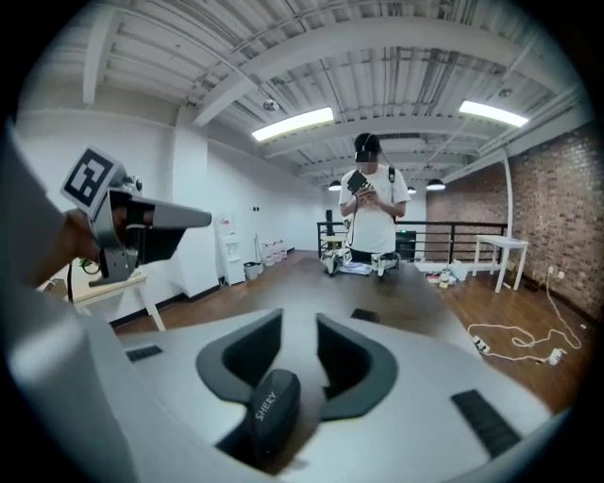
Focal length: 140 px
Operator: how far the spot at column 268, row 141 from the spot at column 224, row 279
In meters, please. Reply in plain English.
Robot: Straight-line distance, the spot at column 268, row 141 to the spot at column 224, row 279: 3.28 m.
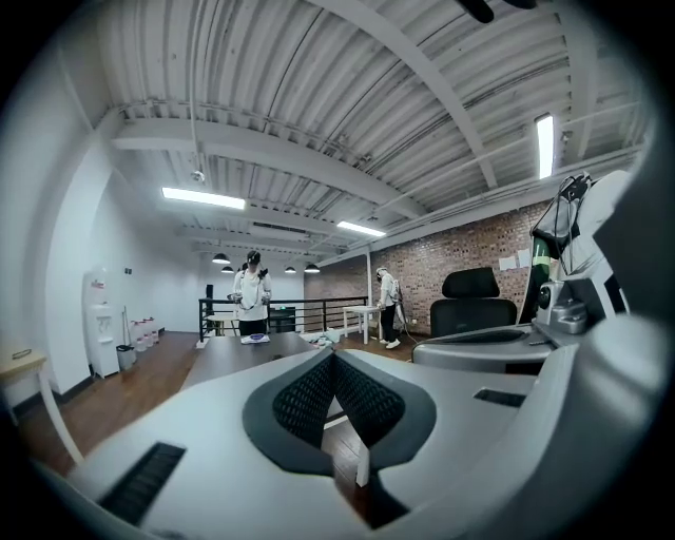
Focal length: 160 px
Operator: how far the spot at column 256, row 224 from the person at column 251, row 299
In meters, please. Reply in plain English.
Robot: Straight-line distance, the spot at column 256, row 224 to the person at column 251, row 299: 2.43 m.
